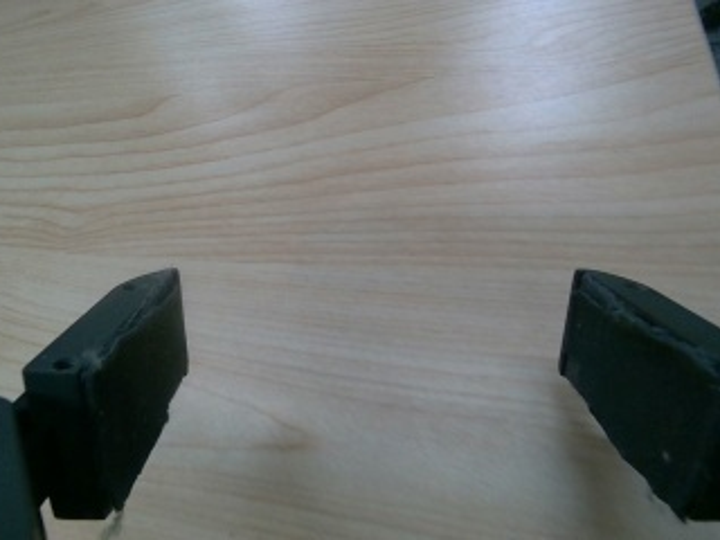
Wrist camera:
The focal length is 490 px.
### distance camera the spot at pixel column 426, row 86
180 mm

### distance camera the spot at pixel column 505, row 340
121 mm

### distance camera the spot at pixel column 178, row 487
113 mm

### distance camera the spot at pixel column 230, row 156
178 mm

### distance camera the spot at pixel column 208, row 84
208 mm

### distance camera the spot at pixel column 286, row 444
115 mm

